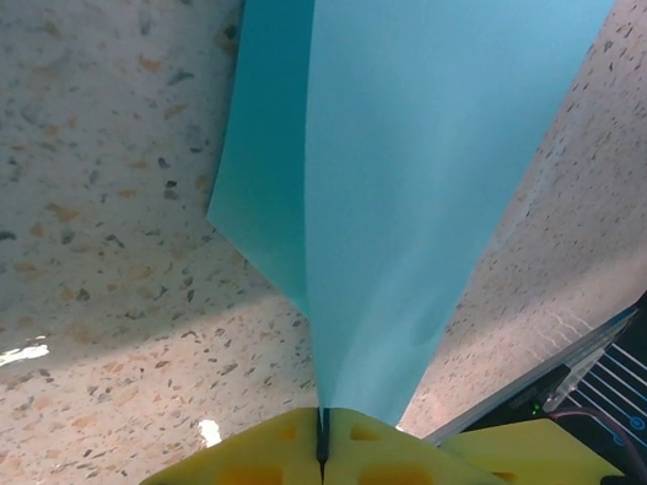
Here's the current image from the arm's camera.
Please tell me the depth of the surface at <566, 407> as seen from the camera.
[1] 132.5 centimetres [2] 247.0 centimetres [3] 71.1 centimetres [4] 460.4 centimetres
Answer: 3
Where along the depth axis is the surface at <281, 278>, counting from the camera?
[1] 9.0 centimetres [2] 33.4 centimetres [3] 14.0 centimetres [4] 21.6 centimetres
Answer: 1
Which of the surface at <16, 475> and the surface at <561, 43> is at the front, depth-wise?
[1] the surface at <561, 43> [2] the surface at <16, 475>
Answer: 2
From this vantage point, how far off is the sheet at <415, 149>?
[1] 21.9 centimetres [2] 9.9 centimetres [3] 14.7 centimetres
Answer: 2
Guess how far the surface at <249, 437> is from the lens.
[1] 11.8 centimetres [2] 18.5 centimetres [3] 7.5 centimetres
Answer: 3
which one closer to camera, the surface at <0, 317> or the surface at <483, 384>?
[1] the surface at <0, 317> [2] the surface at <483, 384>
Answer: 1
